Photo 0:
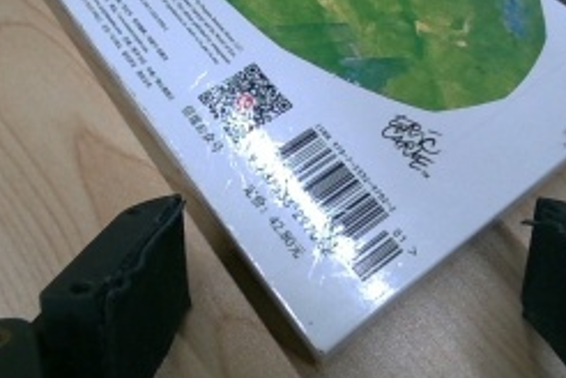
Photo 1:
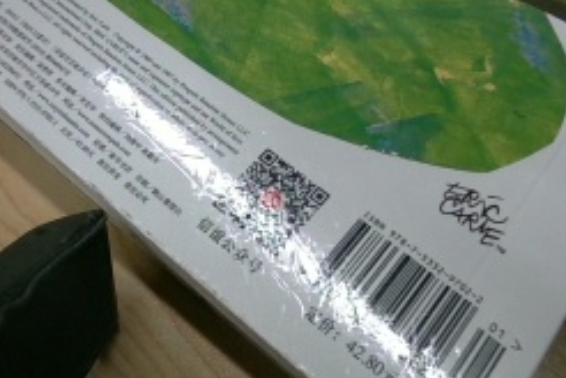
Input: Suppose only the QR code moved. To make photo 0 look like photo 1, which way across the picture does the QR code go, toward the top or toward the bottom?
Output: toward the bottom
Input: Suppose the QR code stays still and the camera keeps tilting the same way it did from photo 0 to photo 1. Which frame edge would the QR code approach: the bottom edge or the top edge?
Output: the bottom edge
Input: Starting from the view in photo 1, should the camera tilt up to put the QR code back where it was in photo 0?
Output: no
